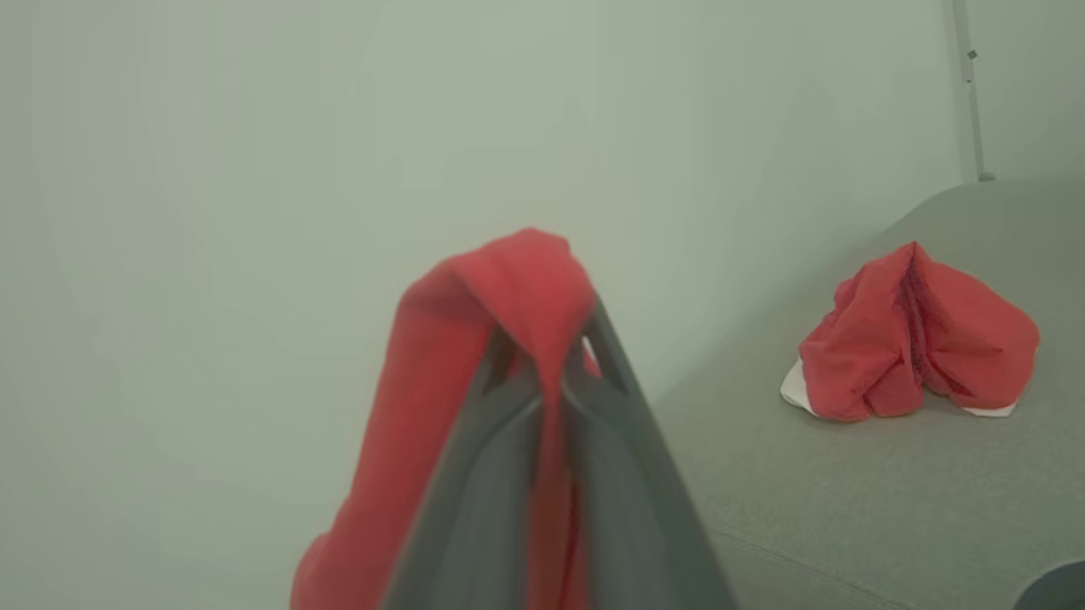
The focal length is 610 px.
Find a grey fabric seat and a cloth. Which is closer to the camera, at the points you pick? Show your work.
Grey fabric seat: at (888, 520), depth ~ 43.3 cm
Cloth: at (921, 330), depth ~ 51.2 cm
Depths: 43.3 < 51.2
Closer: grey fabric seat
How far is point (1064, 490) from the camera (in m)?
0.399
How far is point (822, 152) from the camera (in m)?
1.180
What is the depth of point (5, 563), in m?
0.429
